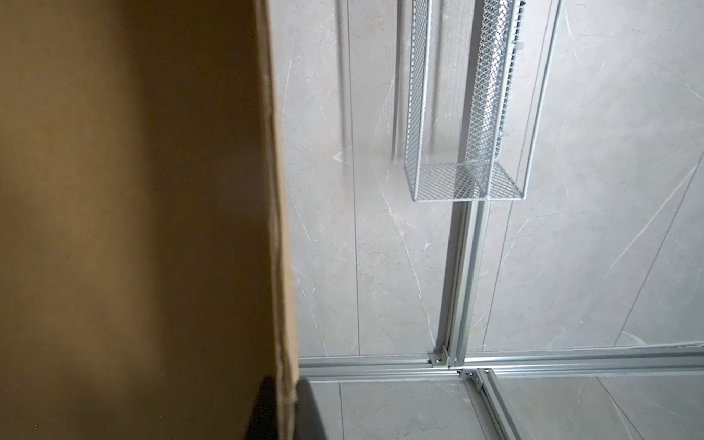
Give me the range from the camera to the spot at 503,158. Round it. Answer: It's roughly 0.57 m from the lens.
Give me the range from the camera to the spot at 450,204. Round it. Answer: It's roughly 0.62 m from the lens.
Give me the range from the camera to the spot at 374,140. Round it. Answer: It's roughly 0.54 m from the lens.
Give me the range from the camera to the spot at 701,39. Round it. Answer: It's roughly 0.53 m from the lens.
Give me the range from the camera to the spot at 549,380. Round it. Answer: It's roughly 0.80 m from the lens.
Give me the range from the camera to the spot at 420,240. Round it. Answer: It's roughly 0.65 m from the lens.
